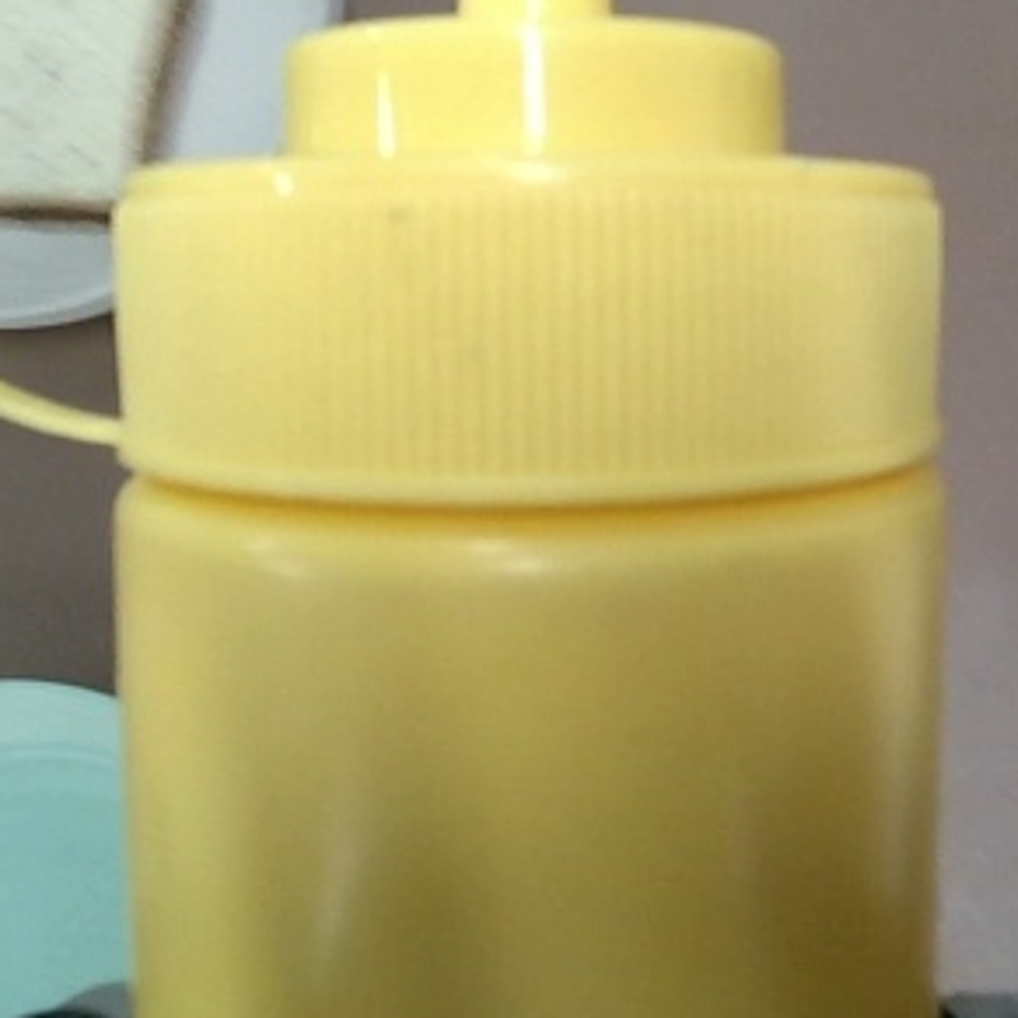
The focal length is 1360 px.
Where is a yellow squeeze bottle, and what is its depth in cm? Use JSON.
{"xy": [533, 498], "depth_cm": 7.6}
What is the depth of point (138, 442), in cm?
8.7
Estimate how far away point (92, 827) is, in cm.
39.2
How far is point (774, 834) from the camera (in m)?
0.083
